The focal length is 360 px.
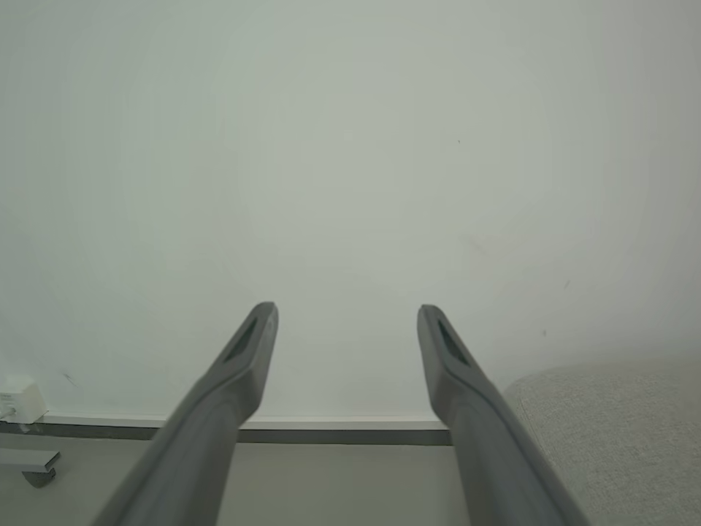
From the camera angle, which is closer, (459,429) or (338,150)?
(459,429)

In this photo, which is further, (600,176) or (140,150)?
(140,150)

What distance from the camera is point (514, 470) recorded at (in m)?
0.059

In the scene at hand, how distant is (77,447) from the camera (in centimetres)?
80.7

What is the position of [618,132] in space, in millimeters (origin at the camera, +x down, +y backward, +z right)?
(-190, -522, 388)

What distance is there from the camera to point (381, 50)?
1.748 ft

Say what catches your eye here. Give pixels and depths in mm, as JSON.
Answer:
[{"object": "wall", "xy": [353, 145], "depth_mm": 576}]

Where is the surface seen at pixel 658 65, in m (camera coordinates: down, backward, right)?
(-0.272, -0.491, 0.423)

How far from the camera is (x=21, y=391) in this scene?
30.69 inches

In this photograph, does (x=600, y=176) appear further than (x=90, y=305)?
No

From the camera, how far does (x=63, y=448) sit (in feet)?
2.640

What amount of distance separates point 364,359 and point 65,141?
667mm

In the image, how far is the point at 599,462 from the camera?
0.272 m

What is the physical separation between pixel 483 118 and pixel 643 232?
1.031 ft

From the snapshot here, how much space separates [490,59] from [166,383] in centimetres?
85.6

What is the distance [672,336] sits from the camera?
0.600m

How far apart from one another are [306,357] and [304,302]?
12.1cm

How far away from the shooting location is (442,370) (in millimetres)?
84
